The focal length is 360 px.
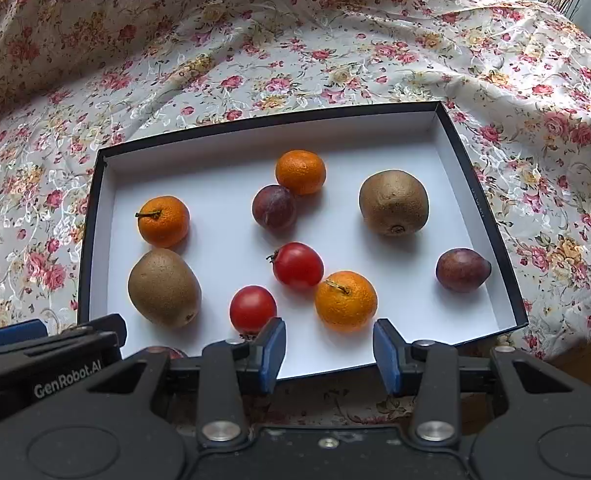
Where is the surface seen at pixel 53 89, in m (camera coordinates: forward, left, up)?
(0.422, 0.368, 0.220)

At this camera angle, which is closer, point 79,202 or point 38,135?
point 79,202

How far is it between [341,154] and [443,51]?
22.8 cm

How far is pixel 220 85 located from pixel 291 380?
1.062 ft

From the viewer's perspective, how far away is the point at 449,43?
0.390m

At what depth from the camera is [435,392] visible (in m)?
0.067

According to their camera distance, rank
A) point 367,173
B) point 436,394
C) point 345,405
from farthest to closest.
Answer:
point 367,173, point 345,405, point 436,394

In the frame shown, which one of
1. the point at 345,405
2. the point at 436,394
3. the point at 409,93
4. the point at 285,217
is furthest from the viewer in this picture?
the point at 409,93

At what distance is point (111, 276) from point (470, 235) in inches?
12.41

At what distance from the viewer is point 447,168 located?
1.035ft

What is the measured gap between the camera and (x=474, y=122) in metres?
0.349

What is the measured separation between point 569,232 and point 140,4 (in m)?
0.572

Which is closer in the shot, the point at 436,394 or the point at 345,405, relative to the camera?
the point at 436,394

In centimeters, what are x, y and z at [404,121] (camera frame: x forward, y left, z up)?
(32.4, -10.3, 11.3)

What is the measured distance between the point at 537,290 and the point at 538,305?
0.014 m

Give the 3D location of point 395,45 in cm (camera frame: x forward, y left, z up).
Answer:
(41.4, -12.5, 25.5)

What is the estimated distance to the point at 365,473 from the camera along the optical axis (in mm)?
47

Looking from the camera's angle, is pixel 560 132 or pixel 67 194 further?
pixel 67 194

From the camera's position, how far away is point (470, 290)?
256mm

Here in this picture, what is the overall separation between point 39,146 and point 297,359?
40.6 centimetres

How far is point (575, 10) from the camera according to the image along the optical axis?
2.325ft

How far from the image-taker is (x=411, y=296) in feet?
0.897

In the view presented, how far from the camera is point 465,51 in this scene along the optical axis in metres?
0.388
